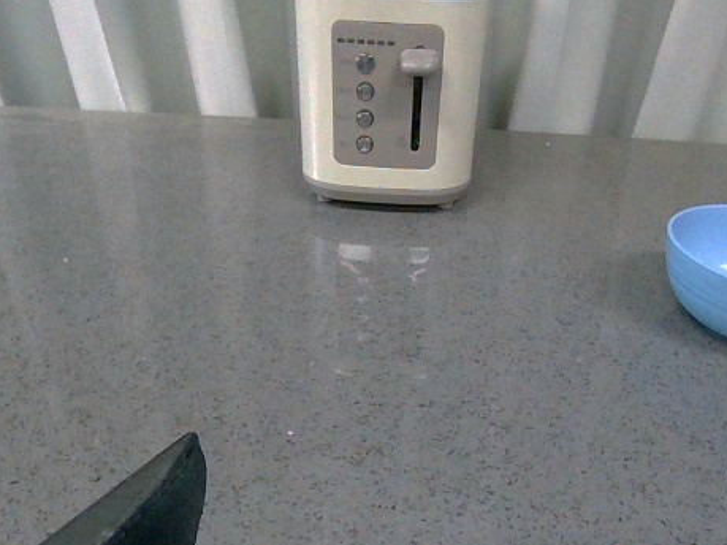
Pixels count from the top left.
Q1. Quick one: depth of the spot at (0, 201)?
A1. 59.1 cm

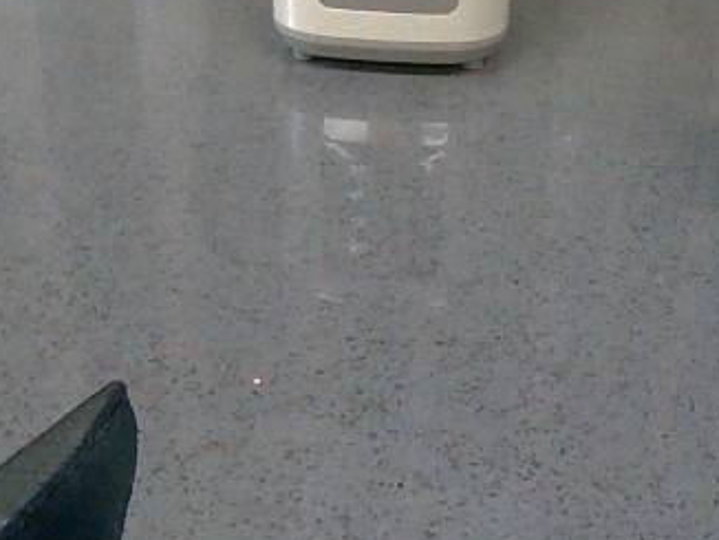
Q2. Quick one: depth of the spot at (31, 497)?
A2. 8.0 cm

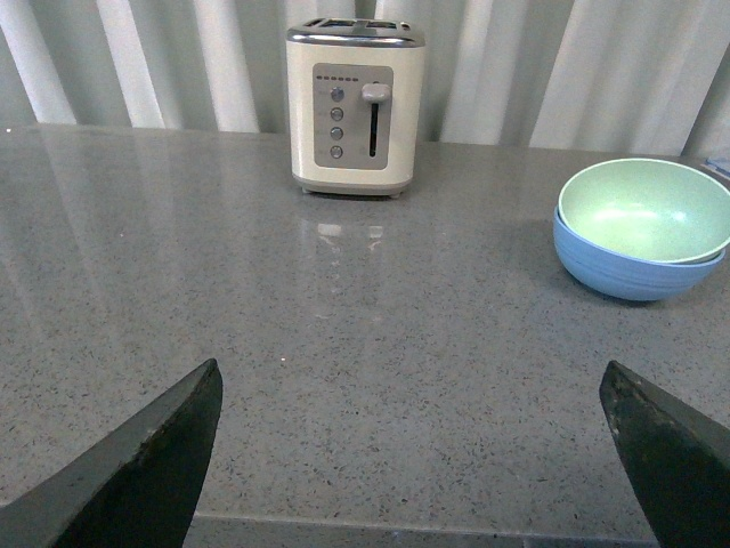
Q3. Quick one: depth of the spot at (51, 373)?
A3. 29.9 cm

